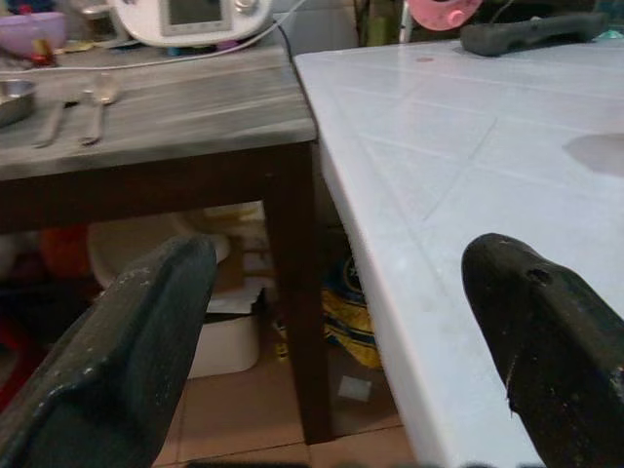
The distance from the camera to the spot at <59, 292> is 91.7 cm.
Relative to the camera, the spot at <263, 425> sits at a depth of 85.2 cm.
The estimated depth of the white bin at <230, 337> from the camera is 89.1 cm.
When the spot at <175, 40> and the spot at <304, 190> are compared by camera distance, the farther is the spot at <175, 40>.
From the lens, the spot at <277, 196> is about 47.1 cm away.
